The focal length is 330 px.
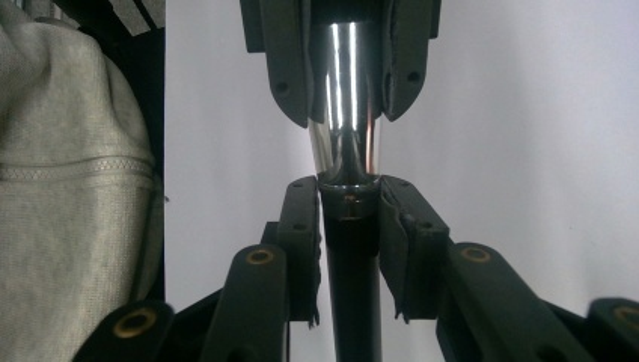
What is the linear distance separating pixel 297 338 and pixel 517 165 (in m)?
0.143

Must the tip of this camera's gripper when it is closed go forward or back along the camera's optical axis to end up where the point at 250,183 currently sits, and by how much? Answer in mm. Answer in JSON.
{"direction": "forward", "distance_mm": 64}

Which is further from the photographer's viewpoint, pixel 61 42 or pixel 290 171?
pixel 61 42

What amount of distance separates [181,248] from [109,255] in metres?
0.054

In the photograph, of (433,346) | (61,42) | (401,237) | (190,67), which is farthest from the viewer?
(61,42)

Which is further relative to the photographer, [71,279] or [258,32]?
[71,279]

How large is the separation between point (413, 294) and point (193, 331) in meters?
0.046

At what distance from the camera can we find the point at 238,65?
0.184 metres

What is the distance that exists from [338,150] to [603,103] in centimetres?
17.0

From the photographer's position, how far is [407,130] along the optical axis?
0.568ft

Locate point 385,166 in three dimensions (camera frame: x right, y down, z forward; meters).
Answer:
(0.035, -0.007, 0.172)

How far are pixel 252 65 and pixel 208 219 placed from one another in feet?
0.290

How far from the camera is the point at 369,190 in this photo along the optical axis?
0.275 feet

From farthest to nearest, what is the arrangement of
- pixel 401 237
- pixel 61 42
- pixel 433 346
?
1. pixel 61 42
2. pixel 433 346
3. pixel 401 237

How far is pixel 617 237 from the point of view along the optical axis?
0.525ft

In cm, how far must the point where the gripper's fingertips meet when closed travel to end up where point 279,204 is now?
6.8

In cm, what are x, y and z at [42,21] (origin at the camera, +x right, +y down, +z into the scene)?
(-20.1, -11.6, 23.7)

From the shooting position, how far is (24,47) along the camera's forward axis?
0.202 meters

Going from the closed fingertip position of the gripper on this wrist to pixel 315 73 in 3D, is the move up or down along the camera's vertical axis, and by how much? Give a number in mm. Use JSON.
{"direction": "up", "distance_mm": 30}

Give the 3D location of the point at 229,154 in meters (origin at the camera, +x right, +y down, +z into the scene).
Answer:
(-0.049, -0.014, 0.179)

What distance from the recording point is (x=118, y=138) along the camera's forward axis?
0.699ft

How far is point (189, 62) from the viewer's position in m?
0.187

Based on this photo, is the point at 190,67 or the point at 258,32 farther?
the point at 190,67

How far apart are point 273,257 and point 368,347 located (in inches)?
1.84

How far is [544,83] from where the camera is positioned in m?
0.171

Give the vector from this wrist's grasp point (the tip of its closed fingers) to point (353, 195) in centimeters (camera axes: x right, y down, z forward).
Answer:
(0.0, -0.3, -3.0)

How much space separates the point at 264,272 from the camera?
0.062 m
